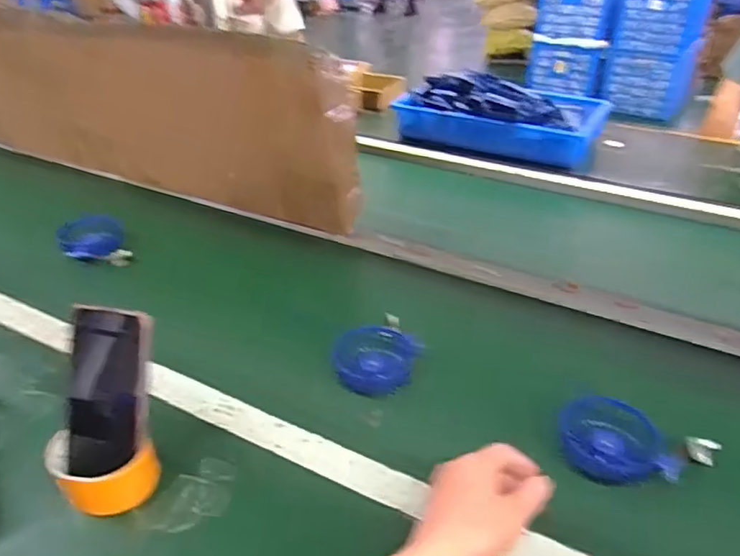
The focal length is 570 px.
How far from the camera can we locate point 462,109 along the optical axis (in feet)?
3.80

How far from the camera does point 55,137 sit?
1.09 meters

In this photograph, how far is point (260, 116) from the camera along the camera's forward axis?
2.701 feet

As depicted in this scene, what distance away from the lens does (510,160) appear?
46.66 inches

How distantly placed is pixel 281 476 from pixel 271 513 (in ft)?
0.12

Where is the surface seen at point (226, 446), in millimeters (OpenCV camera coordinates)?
(-148, 173, 596)

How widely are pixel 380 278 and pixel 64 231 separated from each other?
49.4 cm

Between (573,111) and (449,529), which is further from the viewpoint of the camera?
(573,111)

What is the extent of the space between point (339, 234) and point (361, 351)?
10.86 inches

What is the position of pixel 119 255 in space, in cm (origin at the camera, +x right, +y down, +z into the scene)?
(-36.9, -3.4, 85.1)

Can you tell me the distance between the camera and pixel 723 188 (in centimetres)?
113.4

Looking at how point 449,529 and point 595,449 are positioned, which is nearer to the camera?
point 449,529

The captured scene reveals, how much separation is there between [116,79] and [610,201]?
40.20 inches

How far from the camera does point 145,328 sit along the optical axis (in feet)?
1.64

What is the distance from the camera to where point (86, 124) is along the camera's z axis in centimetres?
104.8

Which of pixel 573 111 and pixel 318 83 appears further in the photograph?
pixel 573 111

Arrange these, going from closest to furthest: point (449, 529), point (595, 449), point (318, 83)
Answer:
1. point (449, 529)
2. point (595, 449)
3. point (318, 83)

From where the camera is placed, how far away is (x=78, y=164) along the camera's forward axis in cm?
111.9

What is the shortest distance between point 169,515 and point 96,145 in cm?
80.5

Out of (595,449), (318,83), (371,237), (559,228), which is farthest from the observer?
(559,228)

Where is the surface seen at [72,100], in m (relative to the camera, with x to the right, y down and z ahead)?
(-0.527, -0.317, 1.020)

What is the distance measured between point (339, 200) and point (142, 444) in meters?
0.45

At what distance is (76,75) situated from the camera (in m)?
0.98
